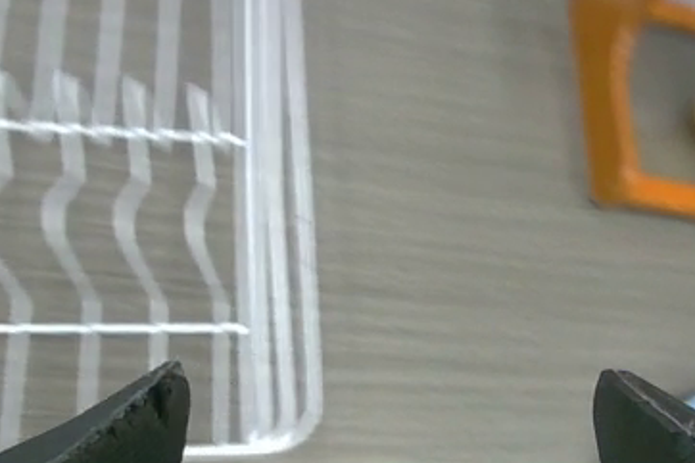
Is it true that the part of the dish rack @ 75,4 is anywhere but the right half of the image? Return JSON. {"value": "yes"}
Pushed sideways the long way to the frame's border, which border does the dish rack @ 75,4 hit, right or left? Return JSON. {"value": "right"}
